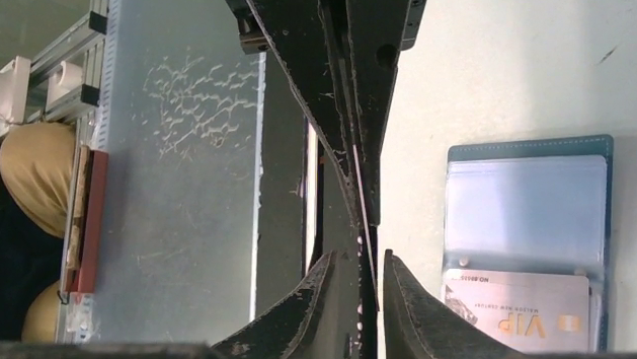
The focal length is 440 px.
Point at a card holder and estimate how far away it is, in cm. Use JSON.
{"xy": [529, 188], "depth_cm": 26.7}
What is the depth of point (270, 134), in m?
0.423
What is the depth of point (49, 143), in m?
0.704
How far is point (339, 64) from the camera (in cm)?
14.6
